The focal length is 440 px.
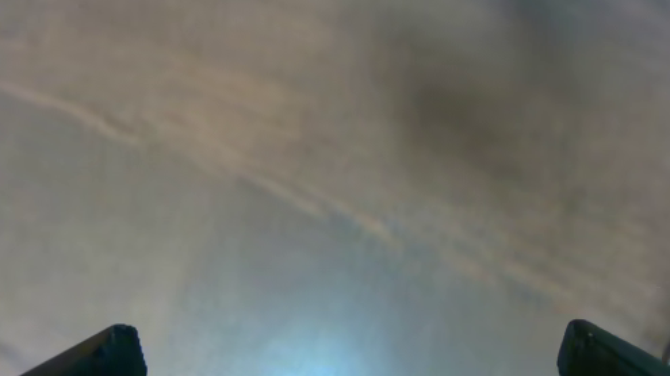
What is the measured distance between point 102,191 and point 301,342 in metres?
0.20

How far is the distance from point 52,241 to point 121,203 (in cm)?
6.7

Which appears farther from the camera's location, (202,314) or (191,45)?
(191,45)

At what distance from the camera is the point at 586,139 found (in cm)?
30.7

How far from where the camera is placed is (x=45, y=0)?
39.6 cm

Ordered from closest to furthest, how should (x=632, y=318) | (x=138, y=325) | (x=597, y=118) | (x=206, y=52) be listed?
(x=632, y=318) < (x=597, y=118) < (x=138, y=325) < (x=206, y=52)

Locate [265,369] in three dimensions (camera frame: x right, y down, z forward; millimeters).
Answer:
(-50, 132, 317)

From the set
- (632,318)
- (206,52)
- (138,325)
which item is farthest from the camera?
(206,52)

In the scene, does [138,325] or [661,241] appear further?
[138,325]

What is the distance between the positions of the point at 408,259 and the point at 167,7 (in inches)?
11.43

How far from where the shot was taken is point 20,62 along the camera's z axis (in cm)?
39.0

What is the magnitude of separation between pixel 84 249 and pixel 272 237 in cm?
15.6

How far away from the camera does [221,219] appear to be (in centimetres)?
33.9

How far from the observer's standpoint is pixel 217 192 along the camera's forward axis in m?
0.34

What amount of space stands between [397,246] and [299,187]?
8.5cm

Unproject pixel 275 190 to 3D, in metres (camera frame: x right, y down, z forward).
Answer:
(-0.045, 0.002, 0.336)

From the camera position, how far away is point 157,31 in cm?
37.3

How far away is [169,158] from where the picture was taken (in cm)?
35.3

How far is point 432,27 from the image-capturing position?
33.7cm

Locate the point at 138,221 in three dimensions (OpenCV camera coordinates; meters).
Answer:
(-0.156, 0.026, 0.349)

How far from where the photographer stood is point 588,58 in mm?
316

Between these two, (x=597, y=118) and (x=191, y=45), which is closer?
(x=597, y=118)

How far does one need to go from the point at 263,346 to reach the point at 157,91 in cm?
22.2
